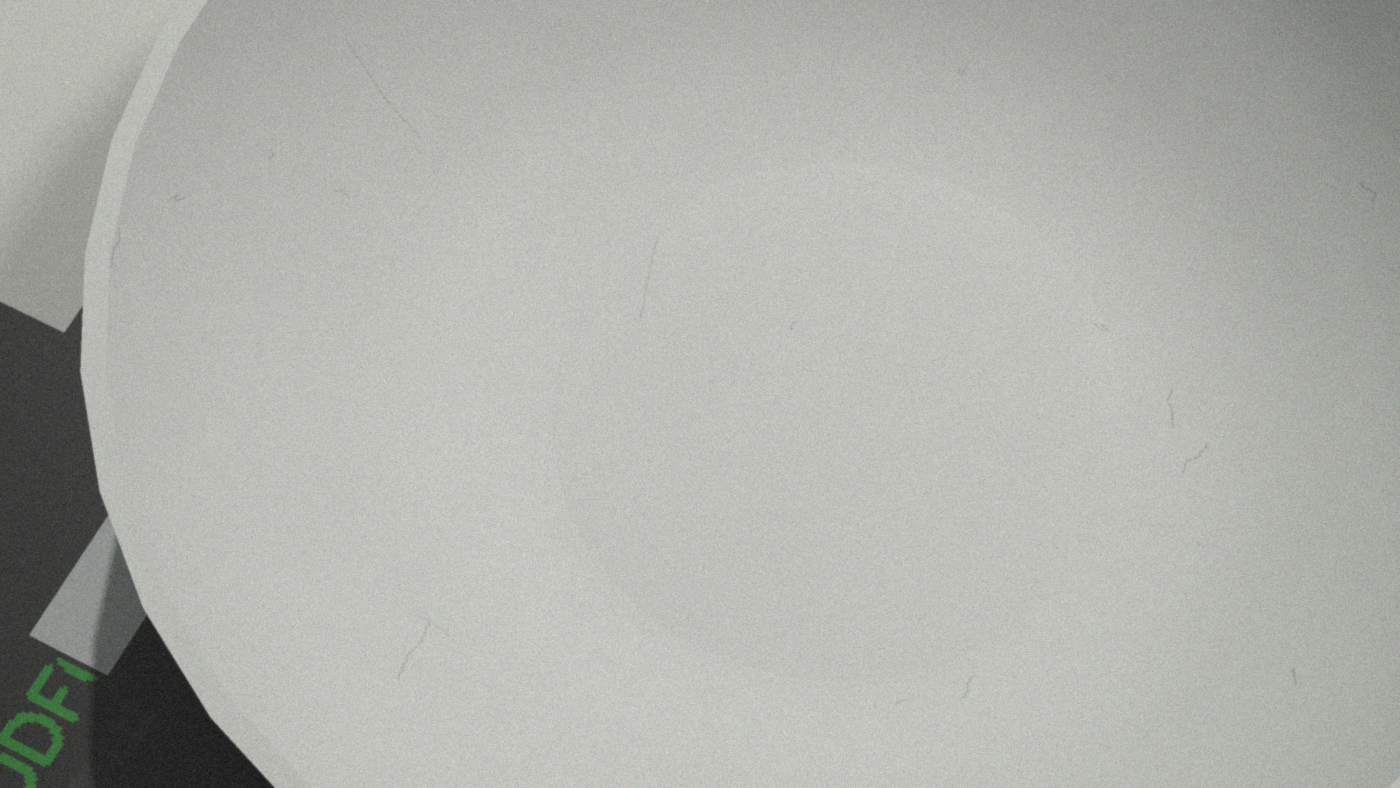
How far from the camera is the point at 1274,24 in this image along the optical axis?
41.8cm

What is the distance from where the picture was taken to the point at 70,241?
1.424 feet

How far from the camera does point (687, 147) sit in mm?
433

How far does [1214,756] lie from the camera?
1.248 feet

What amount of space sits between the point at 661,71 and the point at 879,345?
50 millimetres

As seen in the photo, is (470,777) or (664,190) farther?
(664,190)

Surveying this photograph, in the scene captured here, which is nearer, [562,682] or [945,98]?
[562,682]

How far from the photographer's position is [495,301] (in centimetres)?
42.3

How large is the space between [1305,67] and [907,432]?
0.233 ft

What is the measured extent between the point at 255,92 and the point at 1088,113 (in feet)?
0.368

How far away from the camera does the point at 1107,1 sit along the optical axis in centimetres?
42.8

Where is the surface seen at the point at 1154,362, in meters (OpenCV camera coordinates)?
(0.060, -0.004, 0.417)

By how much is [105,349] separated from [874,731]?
10.6cm

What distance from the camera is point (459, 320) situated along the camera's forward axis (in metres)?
0.421

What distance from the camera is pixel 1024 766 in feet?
1.278

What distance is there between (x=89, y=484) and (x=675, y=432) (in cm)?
7.8

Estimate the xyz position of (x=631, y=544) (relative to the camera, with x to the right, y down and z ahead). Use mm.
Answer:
(-9, 19, 408)

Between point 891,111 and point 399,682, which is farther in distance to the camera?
point 891,111

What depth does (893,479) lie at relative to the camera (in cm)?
41.1

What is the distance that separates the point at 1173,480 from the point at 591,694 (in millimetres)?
80

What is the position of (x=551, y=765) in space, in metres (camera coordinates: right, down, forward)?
(-0.018, 0.045, 0.386)
